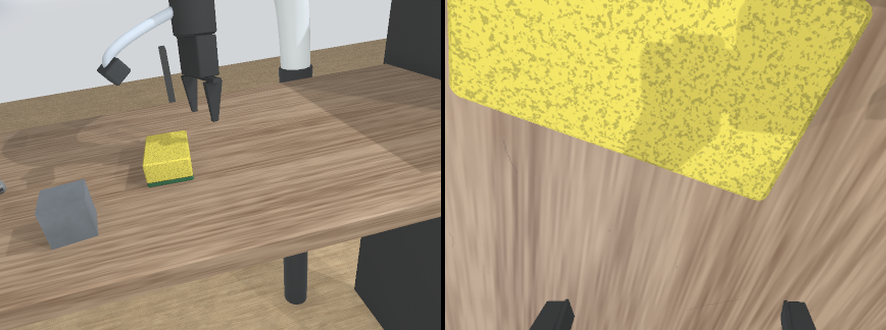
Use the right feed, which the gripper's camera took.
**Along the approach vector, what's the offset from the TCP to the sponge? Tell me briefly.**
Approximately 3.0 cm.

